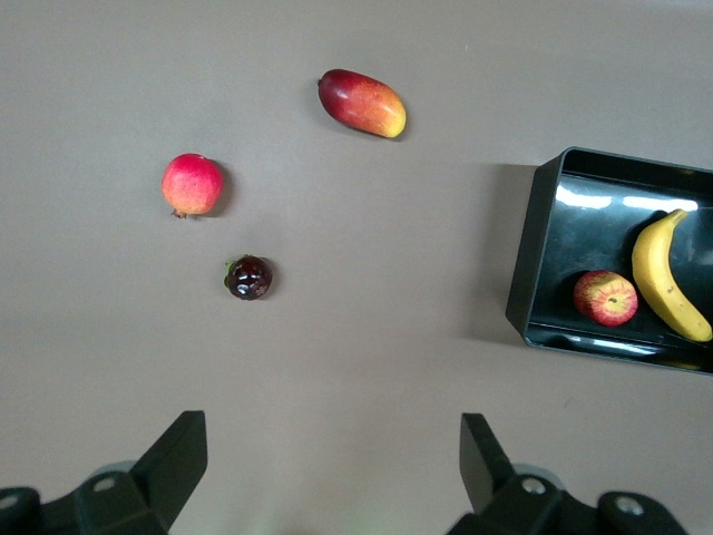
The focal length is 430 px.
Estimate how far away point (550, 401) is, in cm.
64.1
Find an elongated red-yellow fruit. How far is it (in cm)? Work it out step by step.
Location: (362, 103)
Edges: (317, 87), (406, 117)
Apparent size = sqrt((406 - 317)^2 + (117 - 87)^2) = 94 px
Physical size ≈ 11.9 cm
Distance = focal length * physical size / apparent size = 430 * 11.9 / 94 = 54.4 cm
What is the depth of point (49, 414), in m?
0.656
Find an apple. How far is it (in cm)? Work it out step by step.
Location: (605, 298)
Edges: (592, 320), (619, 274)
Apparent size = sqrt((619 - 592)^2 + (320 - 274)^2) = 53 px
Physical size ≈ 6.9 cm
Distance = focal length * physical size / apparent size = 430 * 6.9 / 53 = 56.0 cm
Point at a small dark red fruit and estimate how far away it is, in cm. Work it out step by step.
Location: (248, 279)
Edges: (226, 274), (271, 281)
Apparent size = sqrt((271 - 226)^2 + (281 - 274)^2) = 46 px
Physical size ≈ 6.0 cm
Distance = focal length * physical size / apparent size = 430 * 6.0 / 46 = 56.1 cm
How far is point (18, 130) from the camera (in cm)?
59.9
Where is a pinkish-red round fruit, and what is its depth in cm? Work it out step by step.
Location: (192, 184)
Edges: (162, 186), (222, 186)
Apparent size = 222 - 162 = 60 px
Physical size ≈ 7.4 cm
Distance = focal length * physical size / apparent size = 430 * 7.4 / 60 = 53.0 cm
